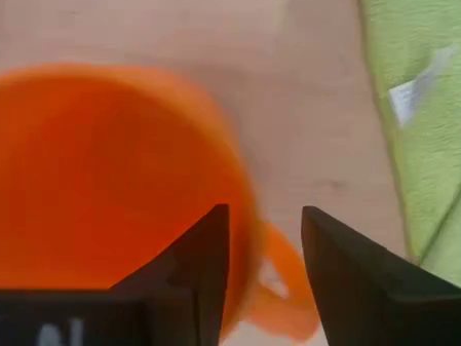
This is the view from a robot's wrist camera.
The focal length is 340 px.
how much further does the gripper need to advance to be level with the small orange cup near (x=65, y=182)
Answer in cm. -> 3.4 cm
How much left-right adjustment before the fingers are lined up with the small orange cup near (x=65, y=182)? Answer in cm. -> left 8.5 cm
